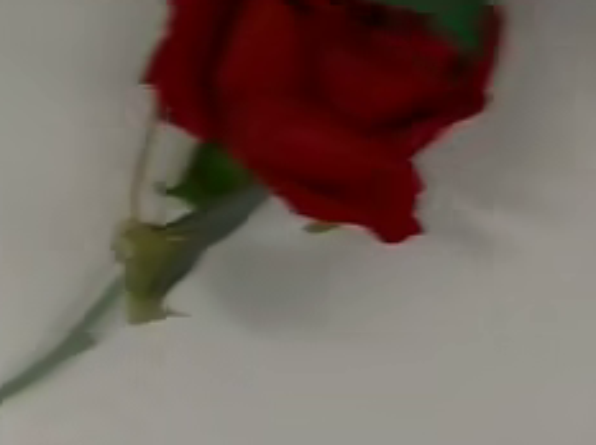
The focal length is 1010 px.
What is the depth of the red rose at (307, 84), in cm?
24.1
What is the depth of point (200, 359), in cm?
35.3
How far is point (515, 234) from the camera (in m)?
0.29
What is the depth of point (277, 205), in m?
0.32
